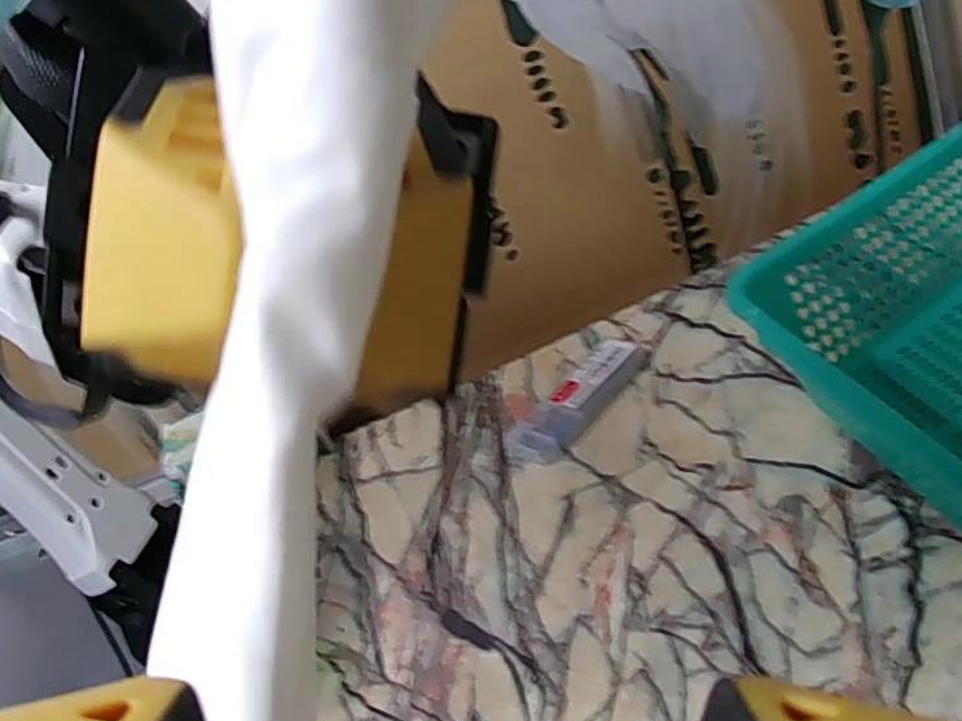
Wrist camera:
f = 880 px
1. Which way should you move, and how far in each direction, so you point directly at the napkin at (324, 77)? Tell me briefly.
About 0.016 m left and 0.059 m up.
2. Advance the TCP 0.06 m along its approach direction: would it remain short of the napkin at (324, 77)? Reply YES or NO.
NO
